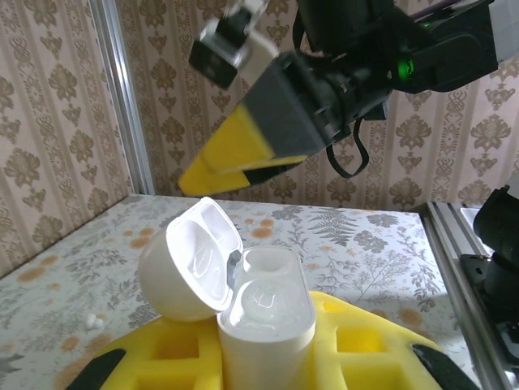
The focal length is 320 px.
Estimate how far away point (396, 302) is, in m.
0.434
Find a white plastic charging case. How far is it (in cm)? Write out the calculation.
Pixel: (197, 272)
Edges: (171, 222), (301, 364)
Size in the image = sqrt((301 - 171)^2 + (364 - 222)^2) = 193 px
Actual size: about 3.9 cm
Distance = focal length * actual size / size in the image = 320 * 3.9 / 193 = 6.5 cm
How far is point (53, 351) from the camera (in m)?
0.390
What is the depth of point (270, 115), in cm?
17.3
